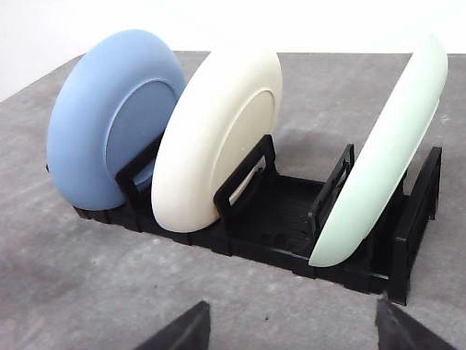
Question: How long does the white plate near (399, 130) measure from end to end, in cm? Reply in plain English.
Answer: From one end to the other, the white plate near (399, 130) is roughly 16.6 cm.

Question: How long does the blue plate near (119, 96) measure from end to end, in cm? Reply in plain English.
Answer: From one end to the other, the blue plate near (119, 96) is roughly 18.6 cm.

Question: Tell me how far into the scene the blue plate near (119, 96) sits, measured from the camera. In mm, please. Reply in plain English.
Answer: From the lens, the blue plate near (119, 96) is about 393 mm away.

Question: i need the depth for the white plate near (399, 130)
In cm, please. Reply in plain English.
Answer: The z-distance from the camera to the white plate near (399, 130) is 24.4 cm.

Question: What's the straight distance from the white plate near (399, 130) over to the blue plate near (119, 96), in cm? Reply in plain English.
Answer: Straight-line distance, the white plate near (399, 130) to the blue plate near (119, 96): 27.7 cm.

